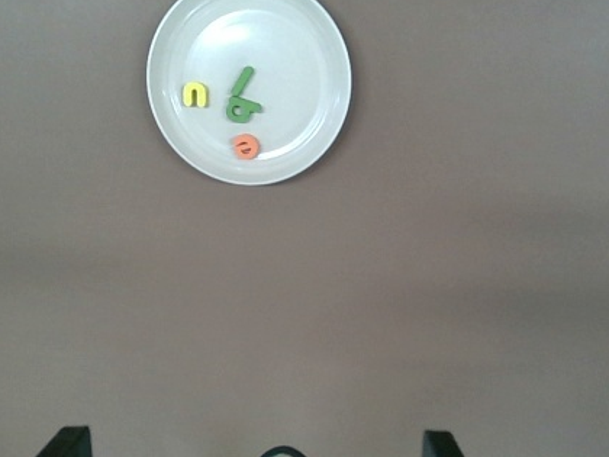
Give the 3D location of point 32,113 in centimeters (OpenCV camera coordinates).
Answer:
(-28.7, -12.1, 58.8)

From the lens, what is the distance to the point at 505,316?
62.2 centimetres

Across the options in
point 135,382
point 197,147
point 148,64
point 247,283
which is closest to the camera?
point 148,64

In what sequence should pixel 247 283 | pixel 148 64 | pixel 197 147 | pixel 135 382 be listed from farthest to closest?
pixel 135 382, pixel 247 283, pixel 197 147, pixel 148 64

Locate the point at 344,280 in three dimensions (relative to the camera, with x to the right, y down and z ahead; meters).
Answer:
(0.044, 0.058, 0.622)

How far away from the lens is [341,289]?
0.625m

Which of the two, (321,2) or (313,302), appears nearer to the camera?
(321,2)

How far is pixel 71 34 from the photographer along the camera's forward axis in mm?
563

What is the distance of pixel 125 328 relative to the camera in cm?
65.4

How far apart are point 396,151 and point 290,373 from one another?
0.283 metres

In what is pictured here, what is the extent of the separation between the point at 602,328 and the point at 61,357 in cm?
62.7

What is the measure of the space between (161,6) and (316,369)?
42.5 cm

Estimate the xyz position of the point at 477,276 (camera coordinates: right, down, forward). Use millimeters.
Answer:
(188, 52, 611)

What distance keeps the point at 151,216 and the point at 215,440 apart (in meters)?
0.291

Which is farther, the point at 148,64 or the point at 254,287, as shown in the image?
the point at 254,287

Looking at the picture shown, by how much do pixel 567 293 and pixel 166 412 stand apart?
0.487 meters

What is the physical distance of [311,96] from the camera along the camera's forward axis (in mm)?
565

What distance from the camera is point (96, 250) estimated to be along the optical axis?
2.062 feet

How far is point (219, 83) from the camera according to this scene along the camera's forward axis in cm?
56.6

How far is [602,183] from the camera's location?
0.577 m

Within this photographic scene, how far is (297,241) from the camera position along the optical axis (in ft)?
2.010

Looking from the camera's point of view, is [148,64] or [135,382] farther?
[135,382]

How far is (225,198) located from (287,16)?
7.65 inches
